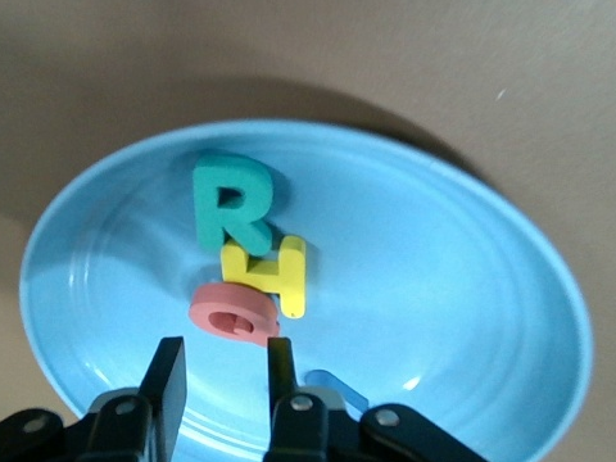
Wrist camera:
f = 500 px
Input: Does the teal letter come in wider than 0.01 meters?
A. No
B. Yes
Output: B.
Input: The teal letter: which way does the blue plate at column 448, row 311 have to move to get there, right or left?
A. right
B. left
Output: B.
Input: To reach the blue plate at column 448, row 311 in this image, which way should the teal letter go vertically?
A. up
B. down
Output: B.
